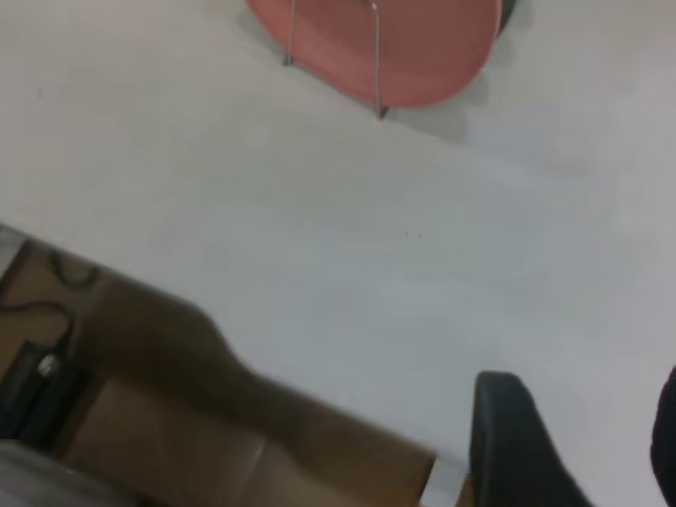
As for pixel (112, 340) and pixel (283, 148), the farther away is pixel (112, 340).
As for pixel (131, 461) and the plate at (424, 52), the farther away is pixel (131, 461).
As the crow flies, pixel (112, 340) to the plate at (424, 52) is 887 mm.
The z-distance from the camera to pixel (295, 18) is 484 mm.
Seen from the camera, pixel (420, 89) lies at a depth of 453 mm.
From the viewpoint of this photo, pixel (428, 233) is 449 mm away.
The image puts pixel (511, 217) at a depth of 454 mm.
